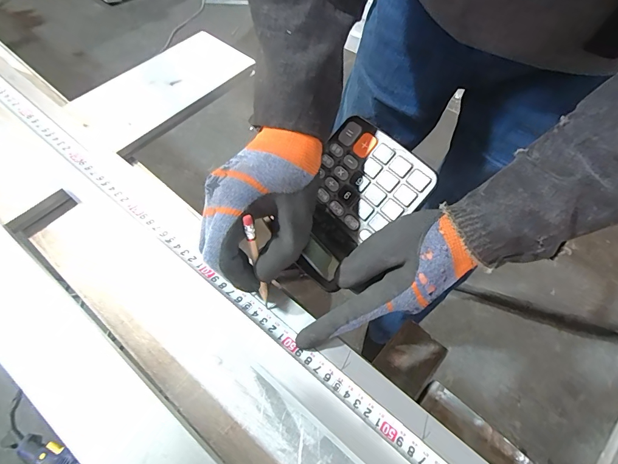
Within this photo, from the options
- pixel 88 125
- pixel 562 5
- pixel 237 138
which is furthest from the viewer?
pixel 237 138

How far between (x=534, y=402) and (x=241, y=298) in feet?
3.32

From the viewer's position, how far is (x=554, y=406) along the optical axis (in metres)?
0.97

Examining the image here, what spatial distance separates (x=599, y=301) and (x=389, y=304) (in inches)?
46.27

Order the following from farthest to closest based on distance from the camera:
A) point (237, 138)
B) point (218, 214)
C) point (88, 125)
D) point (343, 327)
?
point (237, 138) > point (88, 125) > point (343, 327) > point (218, 214)

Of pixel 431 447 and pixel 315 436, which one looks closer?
pixel 431 447

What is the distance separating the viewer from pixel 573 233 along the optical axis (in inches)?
11.20

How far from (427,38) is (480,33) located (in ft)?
0.30

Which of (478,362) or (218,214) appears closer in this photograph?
(218,214)

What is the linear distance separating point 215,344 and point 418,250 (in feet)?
0.72

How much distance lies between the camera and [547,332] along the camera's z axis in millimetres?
1079

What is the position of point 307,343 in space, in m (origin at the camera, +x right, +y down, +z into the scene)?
(-0.001, 0.091, 0.301)

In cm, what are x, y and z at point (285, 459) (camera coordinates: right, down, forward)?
(-2.0, 19.8, 31.9)

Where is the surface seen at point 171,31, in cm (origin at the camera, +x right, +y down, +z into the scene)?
(-68.1, -99.5, 182.4)

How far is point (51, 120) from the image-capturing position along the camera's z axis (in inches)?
17.24

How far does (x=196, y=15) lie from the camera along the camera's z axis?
1875 mm

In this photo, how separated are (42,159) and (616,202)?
2.029 ft

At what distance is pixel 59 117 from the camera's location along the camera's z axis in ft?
1.51

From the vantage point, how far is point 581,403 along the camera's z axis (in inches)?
38.47

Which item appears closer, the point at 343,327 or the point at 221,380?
the point at 343,327

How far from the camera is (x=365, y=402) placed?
0.29 meters

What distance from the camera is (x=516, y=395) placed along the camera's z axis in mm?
985

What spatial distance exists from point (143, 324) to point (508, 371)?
100.3 cm
